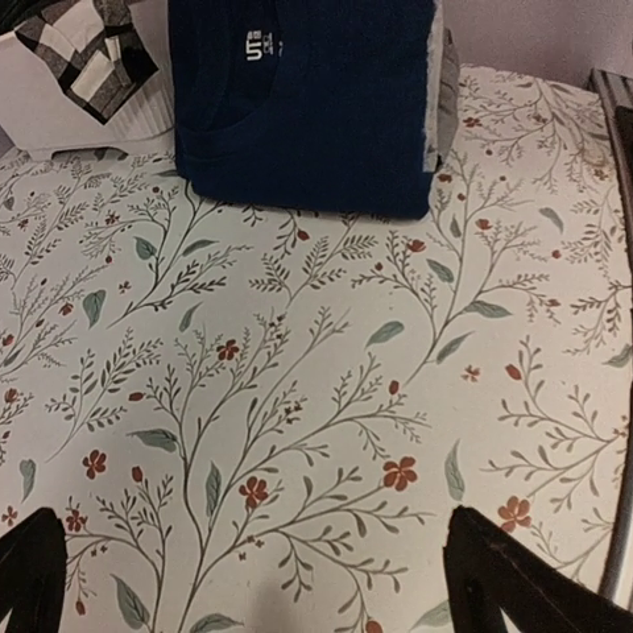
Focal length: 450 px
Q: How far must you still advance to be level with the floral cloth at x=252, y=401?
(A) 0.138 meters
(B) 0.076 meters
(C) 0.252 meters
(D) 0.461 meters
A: A
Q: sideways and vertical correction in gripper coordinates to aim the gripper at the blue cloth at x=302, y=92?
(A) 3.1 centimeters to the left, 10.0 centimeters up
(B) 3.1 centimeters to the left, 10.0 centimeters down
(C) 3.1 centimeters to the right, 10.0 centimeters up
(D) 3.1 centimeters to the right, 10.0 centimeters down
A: C
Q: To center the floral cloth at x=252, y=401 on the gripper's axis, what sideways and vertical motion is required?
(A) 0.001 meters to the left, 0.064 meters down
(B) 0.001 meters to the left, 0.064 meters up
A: A
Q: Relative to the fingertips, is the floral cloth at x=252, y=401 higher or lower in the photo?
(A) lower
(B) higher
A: B
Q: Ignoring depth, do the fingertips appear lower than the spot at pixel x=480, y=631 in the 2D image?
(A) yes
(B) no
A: B
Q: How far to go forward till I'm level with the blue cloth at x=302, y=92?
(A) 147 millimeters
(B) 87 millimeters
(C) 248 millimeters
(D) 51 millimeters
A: C
